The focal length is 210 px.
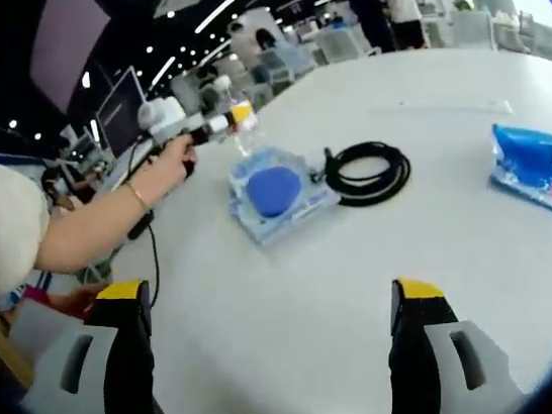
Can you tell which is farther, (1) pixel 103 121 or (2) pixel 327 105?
(1) pixel 103 121

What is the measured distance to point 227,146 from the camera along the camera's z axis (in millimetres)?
584

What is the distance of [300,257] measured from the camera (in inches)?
8.45

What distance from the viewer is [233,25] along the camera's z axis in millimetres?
2420

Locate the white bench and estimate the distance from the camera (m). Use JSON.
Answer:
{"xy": [346, 285], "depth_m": 0.170}

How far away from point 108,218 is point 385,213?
13.83 inches

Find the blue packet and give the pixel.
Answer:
[536,166]

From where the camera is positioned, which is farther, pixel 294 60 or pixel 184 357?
pixel 294 60

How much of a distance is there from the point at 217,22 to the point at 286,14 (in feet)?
8.378

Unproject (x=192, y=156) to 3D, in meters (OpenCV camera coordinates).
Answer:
(-0.145, -0.088, 0.346)

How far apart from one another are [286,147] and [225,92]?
158 millimetres

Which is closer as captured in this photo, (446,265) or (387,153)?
(446,265)

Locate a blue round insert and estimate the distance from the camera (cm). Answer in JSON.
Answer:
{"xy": [278, 194], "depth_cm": 28.9}

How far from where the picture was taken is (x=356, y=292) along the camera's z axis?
0.161m

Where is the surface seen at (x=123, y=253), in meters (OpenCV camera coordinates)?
(-0.374, 0.125, 0.427)

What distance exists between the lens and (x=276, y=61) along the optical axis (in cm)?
222.0

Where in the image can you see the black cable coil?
(368,172)

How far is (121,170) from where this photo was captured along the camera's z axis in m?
0.462

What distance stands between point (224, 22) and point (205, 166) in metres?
5.467

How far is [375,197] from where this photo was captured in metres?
0.213

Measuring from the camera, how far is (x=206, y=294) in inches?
9.15
